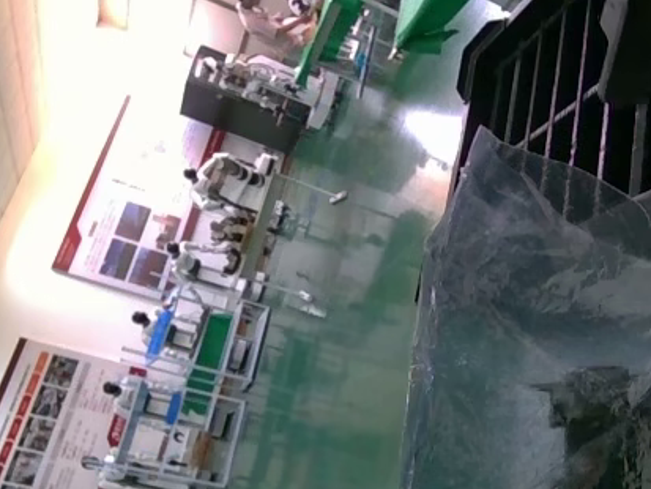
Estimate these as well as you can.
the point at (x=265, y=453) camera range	488.0 centimeters.
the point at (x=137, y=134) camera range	762.1 centimeters.
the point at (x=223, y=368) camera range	615.3 centimeters.
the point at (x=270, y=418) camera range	508.3 centimeters.
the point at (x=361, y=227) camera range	443.9 centimeters.
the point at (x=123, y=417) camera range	640.8 centimeters.
